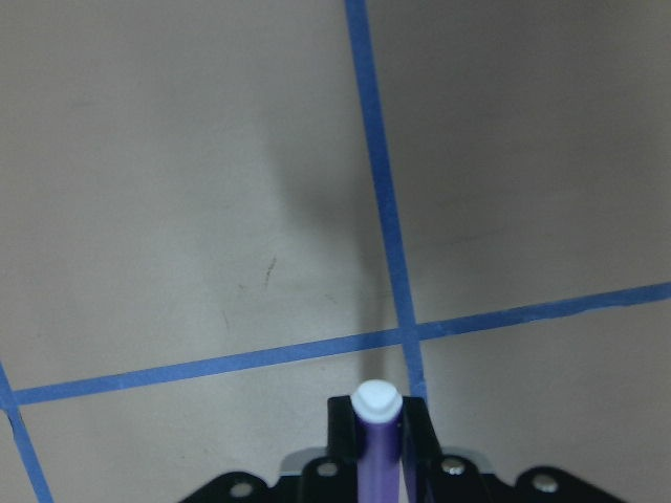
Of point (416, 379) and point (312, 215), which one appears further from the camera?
point (416, 379)

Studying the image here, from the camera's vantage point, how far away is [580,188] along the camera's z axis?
256 mm

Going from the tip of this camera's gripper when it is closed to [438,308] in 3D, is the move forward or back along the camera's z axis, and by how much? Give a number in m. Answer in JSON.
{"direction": "forward", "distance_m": 0.112}

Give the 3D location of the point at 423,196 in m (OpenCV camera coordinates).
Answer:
(0.045, -0.030, 0.257)

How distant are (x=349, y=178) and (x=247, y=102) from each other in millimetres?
64

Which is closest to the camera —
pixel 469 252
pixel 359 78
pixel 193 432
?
pixel 359 78

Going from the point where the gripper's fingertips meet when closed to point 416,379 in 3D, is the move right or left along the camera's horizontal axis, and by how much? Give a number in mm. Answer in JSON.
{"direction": "right", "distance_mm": 33}

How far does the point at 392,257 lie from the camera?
0.872 ft

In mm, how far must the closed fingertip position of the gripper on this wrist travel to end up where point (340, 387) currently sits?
127

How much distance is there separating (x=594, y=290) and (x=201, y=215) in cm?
22.0

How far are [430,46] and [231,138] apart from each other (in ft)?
0.360

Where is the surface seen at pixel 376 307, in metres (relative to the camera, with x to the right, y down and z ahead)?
(0.022, 0.030, 0.273)

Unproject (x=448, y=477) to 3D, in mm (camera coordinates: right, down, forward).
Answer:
(25, 50, 109)

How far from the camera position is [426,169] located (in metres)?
0.254

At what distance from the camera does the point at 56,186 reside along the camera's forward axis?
0.846ft

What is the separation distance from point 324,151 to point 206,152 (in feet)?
0.202

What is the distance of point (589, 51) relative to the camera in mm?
239

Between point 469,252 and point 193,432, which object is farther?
point 193,432

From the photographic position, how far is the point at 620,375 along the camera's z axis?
282 mm

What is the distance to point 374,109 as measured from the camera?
0.247 metres

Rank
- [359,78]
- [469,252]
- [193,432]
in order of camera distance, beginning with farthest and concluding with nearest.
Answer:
[193,432], [469,252], [359,78]

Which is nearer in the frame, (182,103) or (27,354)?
(182,103)

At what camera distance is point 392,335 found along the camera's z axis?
0.277m

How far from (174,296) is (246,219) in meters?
0.061

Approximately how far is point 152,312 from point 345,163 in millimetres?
137

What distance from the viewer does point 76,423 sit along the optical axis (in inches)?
11.51

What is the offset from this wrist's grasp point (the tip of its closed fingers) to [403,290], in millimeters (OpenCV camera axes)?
(24, -37, 110)
